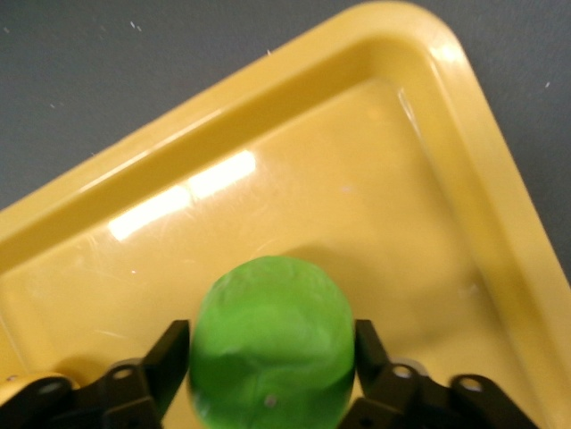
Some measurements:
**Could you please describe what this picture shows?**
A black gripper has a rounded green object between its jaws above a shiny yellow tray on a dark grey surface.

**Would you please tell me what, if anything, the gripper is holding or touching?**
The gripper has a rounded green object between its black jaws.

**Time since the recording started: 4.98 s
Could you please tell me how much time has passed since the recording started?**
4.98 seconds have passed since the recording started.

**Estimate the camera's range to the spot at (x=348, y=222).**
I'd estimate 7.1 in.

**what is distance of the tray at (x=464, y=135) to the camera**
The depth is 5.7 in.

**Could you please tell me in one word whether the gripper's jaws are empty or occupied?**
Occupied

